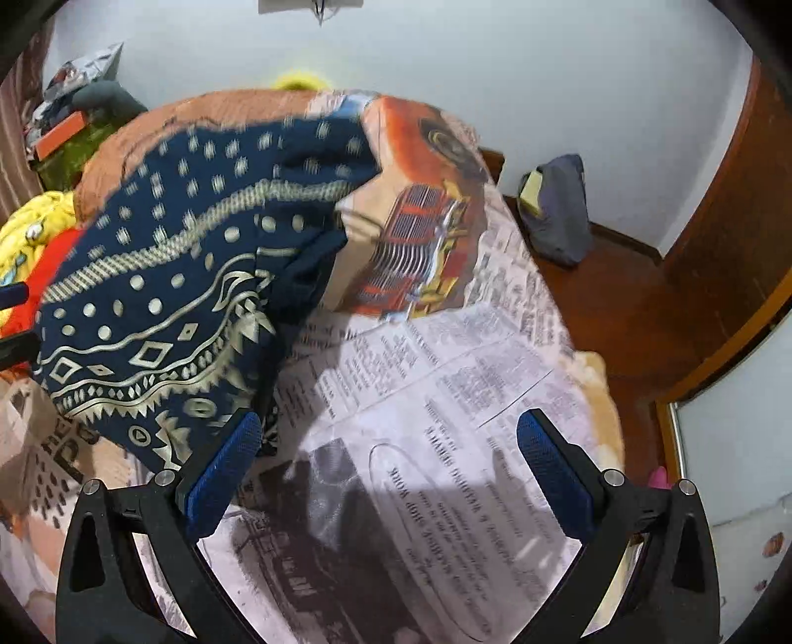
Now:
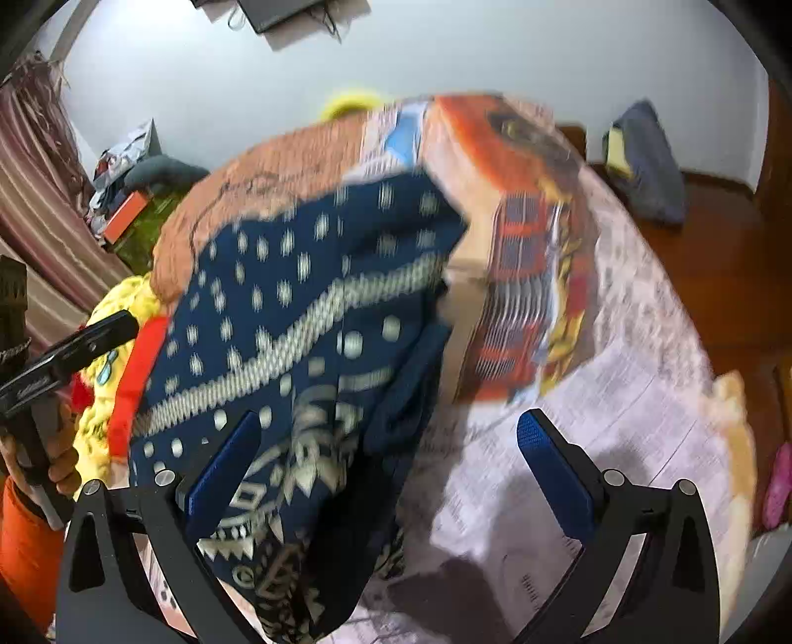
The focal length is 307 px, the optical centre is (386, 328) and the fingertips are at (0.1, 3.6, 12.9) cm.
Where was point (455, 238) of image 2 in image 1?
[367, 177]
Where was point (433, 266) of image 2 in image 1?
[344, 189]
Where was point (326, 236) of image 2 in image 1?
[268, 147]
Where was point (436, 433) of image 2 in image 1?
[316, 331]
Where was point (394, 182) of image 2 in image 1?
[332, 123]
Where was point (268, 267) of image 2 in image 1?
[210, 164]
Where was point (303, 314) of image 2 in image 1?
[226, 198]
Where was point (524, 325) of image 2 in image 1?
[404, 275]
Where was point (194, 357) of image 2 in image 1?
[122, 230]
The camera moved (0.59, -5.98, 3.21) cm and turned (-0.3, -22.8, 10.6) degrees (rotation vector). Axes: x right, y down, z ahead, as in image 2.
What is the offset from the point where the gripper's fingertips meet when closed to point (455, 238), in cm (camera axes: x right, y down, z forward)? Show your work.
Same point in image 1: (367, 177)
Lens distortion: too large to triangulate
Depth by eye ≈ 15.6 cm
Right of the camera ≈ 3.7 cm
Down from the camera ≈ -4.8 cm
Offset = (right, down, depth) − fingertips = (3.7, -4.8, 15.6) − (0.1, 3.6, 12.9) = (3.6, -8.4, 2.7) cm
Would closing now pinch that exact spot? no
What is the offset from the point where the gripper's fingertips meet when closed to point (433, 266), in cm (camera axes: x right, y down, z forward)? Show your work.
Same point in image 1: (344, 189)
Lens distortion: too large to triangulate
Depth by eye ≈ 15.1 cm
Right of the camera = (x − centre x) × depth ÷ focal length = (433 − 386) × 15.1 ÷ 307 = 2.3 cm
Down from the camera = (y − centre y) × depth ÷ focal length = (266 − 328) × 15.1 ÷ 307 = -3.0 cm
Offset = (right, down, depth) − fingertips = (2.3, -3.0, 15.1) − (0.1, 3.6, 12.9) = (2.2, -6.6, 2.2) cm
Would closing now pinch that exact spot? no
